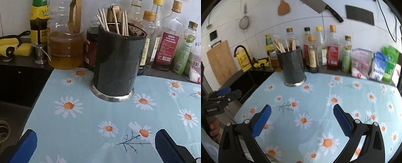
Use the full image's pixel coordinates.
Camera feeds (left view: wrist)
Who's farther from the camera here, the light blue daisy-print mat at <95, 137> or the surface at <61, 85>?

The surface at <61, 85> is further away.

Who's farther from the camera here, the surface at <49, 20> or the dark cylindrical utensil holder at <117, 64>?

The surface at <49, 20> is further away.

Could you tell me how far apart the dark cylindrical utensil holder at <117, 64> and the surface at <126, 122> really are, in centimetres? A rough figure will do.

Around 12 centimetres, point to point.

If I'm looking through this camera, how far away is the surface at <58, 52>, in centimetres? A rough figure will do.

The camera is 40 centimetres from the surface at <58, 52>.

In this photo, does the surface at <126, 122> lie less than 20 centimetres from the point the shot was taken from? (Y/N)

N.

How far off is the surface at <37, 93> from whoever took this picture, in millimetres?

Roughly 481 millimetres from the viewpoint.

